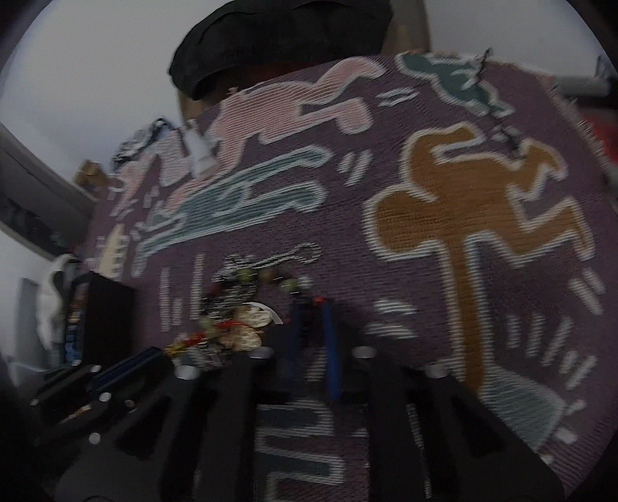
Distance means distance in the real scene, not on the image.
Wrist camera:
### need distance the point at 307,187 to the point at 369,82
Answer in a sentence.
It comes to 5.8 inches.

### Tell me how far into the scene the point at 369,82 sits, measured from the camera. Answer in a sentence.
The depth is 7.9 inches.

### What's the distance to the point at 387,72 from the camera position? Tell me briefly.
Approximately 7.6 inches.

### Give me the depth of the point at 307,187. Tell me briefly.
Roughly 6.8 inches.

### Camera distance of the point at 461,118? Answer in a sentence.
That's 5.9 inches.

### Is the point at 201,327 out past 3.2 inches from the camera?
yes

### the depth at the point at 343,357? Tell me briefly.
Maybe 3.1 inches.

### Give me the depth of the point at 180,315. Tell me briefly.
Roughly 6.5 inches.

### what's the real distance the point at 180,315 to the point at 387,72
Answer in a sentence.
I get 12.1 inches.

